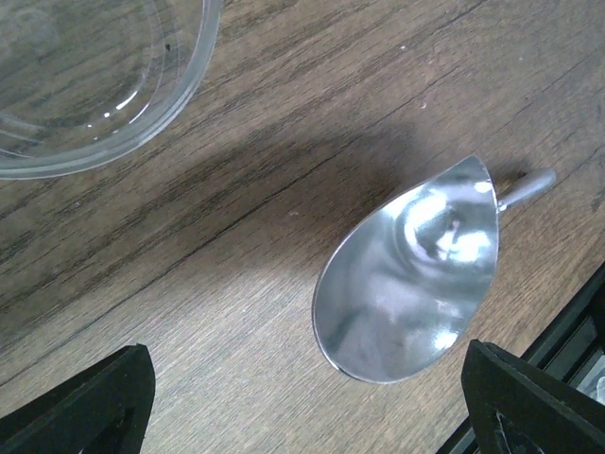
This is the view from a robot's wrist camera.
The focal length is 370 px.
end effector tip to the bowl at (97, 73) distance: 11.2 cm
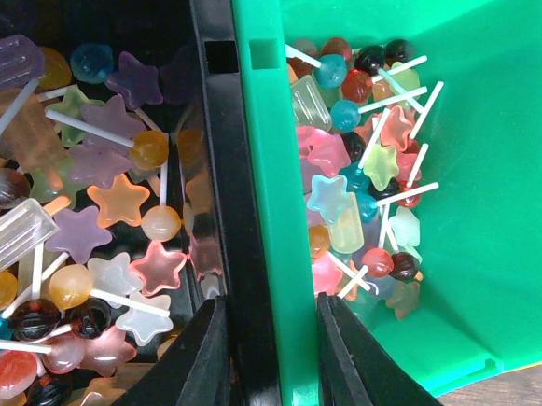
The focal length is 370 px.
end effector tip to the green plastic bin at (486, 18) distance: 14.5 cm
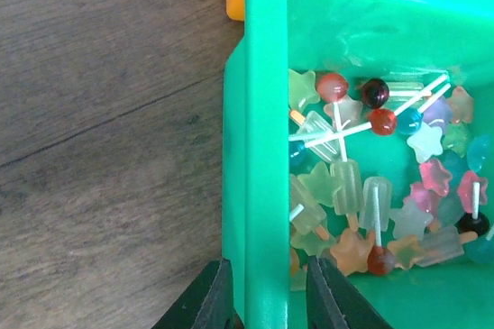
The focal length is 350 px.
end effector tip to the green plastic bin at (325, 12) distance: 8.1 cm
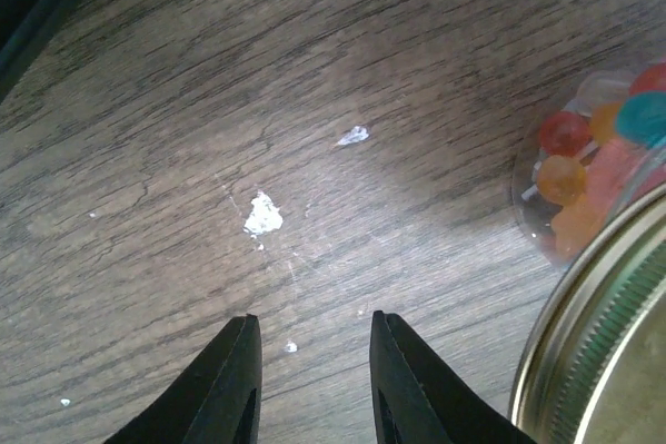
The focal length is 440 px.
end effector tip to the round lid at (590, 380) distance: 5.1 cm
